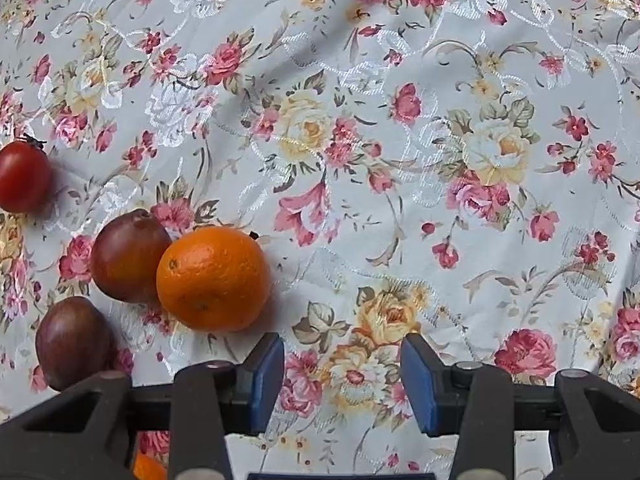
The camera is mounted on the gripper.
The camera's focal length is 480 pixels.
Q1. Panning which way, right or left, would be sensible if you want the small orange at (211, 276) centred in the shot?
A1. left

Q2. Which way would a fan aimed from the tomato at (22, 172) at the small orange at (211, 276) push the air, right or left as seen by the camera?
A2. right

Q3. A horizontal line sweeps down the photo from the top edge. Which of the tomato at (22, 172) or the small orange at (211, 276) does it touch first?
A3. the tomato

